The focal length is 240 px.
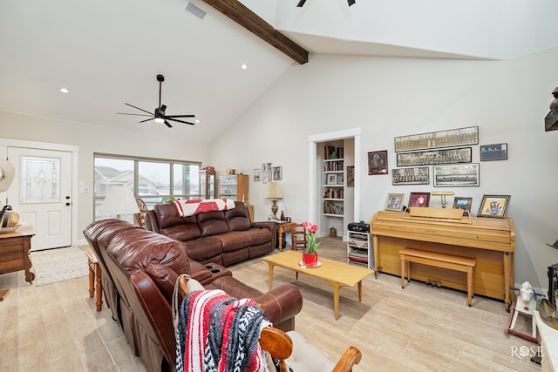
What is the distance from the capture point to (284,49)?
4457mm

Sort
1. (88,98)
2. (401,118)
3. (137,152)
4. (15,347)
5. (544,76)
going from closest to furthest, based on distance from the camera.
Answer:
(15,347) < (544,76) < (401,118) < (88,98) < (137,152)

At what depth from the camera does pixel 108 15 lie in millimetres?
3195

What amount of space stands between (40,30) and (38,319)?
11.6 feet

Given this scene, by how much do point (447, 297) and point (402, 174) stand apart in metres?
1.74

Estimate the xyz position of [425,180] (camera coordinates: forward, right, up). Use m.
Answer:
(3.50, 2.15, 0.08)

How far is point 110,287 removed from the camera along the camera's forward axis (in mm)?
2020

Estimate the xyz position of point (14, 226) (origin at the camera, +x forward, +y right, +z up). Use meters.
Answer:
(3.11, -3.46, -0.54)

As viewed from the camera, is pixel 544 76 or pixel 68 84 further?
pixel 68 84

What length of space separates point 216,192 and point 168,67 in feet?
11.8

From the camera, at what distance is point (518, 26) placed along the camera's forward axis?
106 inches

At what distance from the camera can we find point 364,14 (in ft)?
10.9

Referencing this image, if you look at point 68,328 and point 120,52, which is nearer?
point 68,328

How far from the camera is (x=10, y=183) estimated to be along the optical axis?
296cm

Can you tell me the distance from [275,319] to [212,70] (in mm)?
4588

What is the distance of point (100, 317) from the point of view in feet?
7.70

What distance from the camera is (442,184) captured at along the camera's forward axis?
336 cm

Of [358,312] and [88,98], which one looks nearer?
[358,312]

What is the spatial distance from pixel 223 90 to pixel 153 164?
9.42ft

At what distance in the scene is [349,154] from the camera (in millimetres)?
5586

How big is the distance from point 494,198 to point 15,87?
23.7 feet

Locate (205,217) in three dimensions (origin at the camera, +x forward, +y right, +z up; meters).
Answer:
(4.07, -1.26, -0.54)

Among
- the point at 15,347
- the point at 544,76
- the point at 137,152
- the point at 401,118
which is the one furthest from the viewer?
the point at 137,152
